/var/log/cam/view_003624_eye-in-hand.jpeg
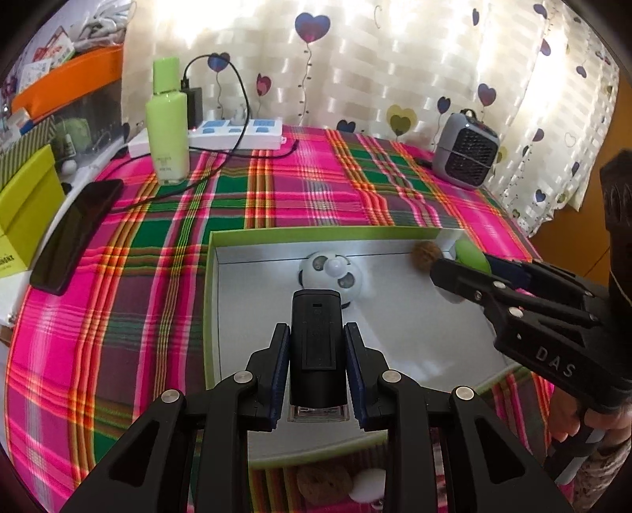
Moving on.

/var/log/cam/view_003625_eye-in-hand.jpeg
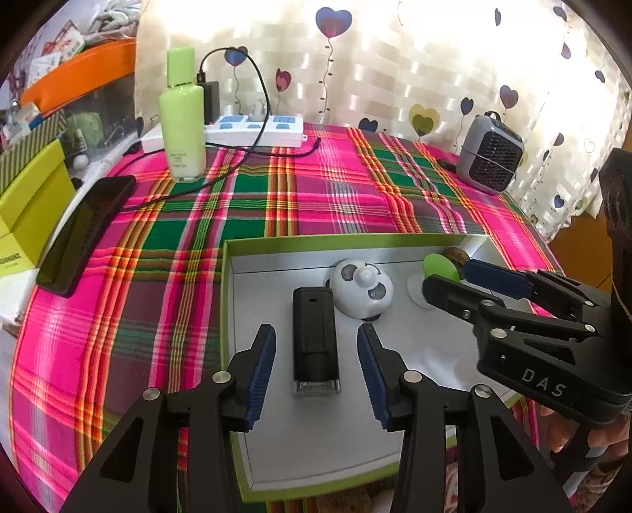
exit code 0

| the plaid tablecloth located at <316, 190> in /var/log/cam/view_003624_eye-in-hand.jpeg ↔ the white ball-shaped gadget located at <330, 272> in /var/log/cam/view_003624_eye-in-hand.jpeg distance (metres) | 0.133 |
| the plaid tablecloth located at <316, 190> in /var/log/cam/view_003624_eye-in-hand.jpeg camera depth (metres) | 0.267 |
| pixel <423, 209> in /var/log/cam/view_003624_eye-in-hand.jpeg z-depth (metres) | 0.285 |
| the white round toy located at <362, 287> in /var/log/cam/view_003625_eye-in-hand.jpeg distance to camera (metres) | 0.158 |
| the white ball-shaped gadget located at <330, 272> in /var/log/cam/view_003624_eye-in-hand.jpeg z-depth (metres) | 0.172 |
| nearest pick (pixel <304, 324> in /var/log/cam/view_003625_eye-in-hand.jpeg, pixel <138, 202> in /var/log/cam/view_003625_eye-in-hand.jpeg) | pixel <304, 324> in /var/log/cam/view_003625_eye-in-hand.jpeg |
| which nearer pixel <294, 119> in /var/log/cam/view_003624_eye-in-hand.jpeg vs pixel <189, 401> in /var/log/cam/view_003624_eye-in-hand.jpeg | pixel <189, 401> in /var/log/cam/view_003624_eye-in-hand.jpeg |
